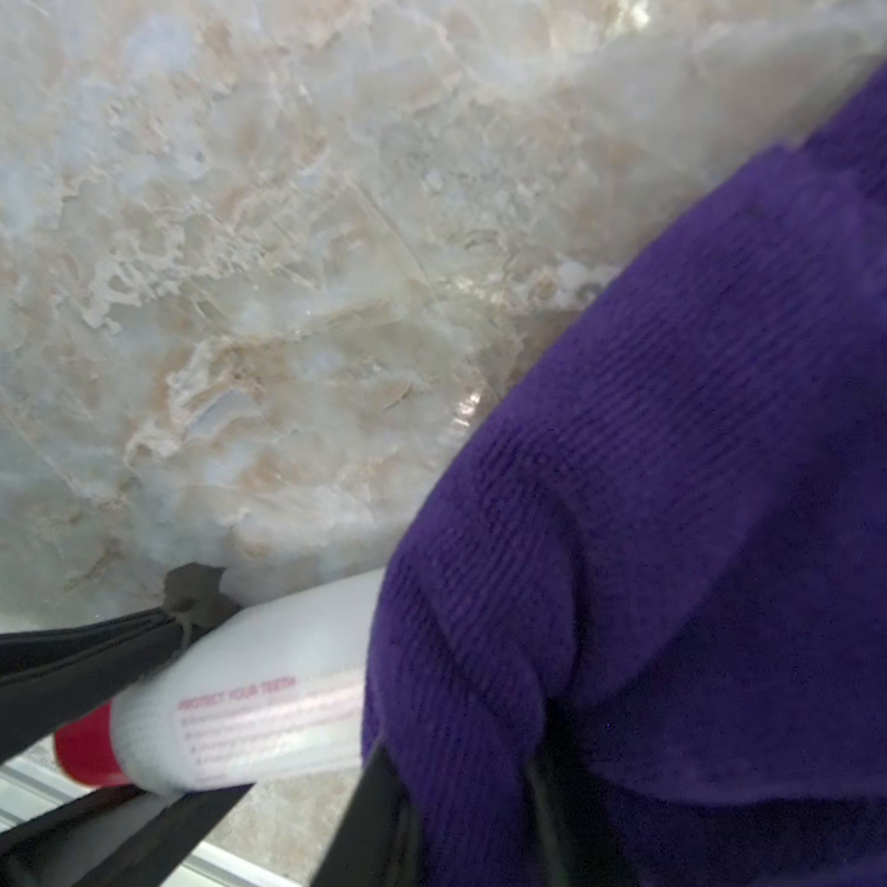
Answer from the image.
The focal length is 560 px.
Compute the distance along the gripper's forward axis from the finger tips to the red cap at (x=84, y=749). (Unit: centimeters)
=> About 1.7 centimeters
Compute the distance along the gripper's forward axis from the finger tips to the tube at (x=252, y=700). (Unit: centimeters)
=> About 1.4 centimeters
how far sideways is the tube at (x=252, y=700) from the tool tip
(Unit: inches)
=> 1.9 inches left
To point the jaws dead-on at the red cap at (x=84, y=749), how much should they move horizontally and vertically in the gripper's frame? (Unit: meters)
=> 0.093 meters left, 0.035 meters down
